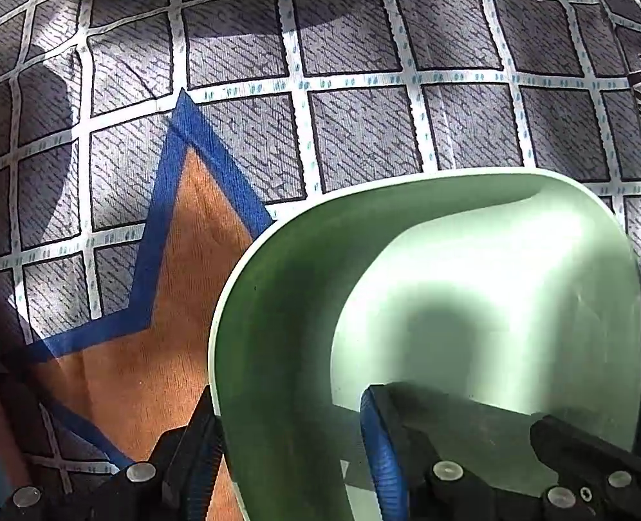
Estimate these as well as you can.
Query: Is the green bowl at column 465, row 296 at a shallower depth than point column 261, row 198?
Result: Yes
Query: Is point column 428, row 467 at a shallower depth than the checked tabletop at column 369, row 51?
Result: Yes
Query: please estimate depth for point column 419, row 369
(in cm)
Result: Around 11.2 cm
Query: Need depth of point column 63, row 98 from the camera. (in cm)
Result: Around 13.9 cm
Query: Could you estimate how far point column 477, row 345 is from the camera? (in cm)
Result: Around 10.8 cm
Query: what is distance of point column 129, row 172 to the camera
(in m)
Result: Around 0.139 m
